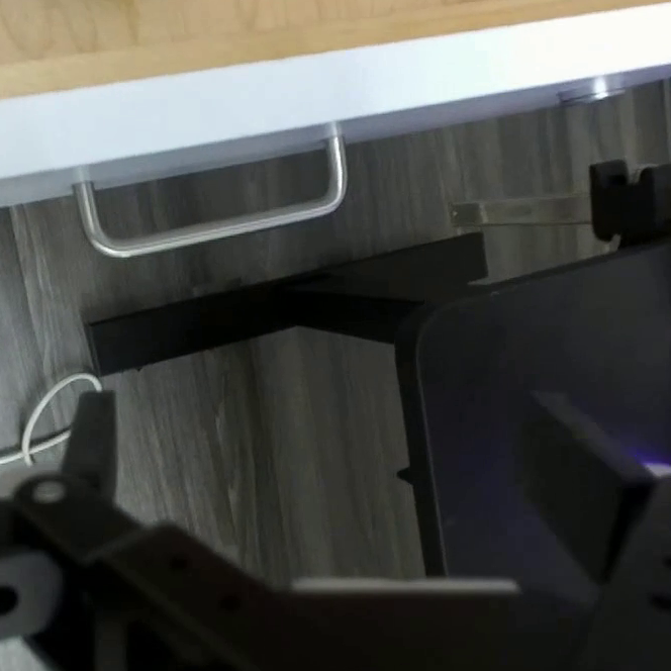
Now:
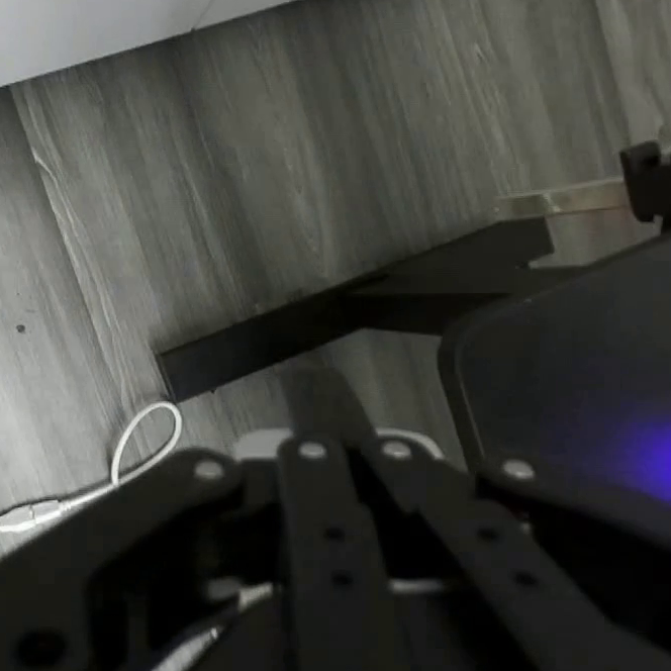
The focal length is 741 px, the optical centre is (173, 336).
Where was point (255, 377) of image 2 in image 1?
[182, 361]
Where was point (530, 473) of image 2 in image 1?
on the gripper
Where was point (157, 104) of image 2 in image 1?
hidden
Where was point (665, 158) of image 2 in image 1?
[633, 177]
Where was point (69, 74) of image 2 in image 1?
hidden
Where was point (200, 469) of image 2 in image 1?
on the gripper
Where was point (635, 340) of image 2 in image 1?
[587, 350]
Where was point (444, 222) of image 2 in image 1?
[388, 233]
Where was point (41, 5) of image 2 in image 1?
out of view
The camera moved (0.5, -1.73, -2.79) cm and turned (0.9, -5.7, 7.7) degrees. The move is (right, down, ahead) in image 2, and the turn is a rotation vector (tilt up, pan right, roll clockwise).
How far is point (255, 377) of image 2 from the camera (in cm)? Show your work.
Same point in image 1: (182, 361)
Lens distortion: small
With the camera's turn undone = (182, 361) rotated by (-0.9, 5.7, -7.7) degrees = (260, 366)
Disparity in y = 366 - 377 = -11 px
Pixels from centre = 366 - 336 = 30 px
Depth = (focal length * move down - pixels from centre * move ahead) / disparity = (741 * (-1.73) - 30 * (-2.79)) / (-11) = (-1281.93 - (-83.7)) / (-11) = -1198.23 / (-11) = 108.9 cm
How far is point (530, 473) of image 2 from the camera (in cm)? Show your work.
Same point in image 1: it moves with the camera, so can't triangulate
Depth by eye: about 11.8 cm
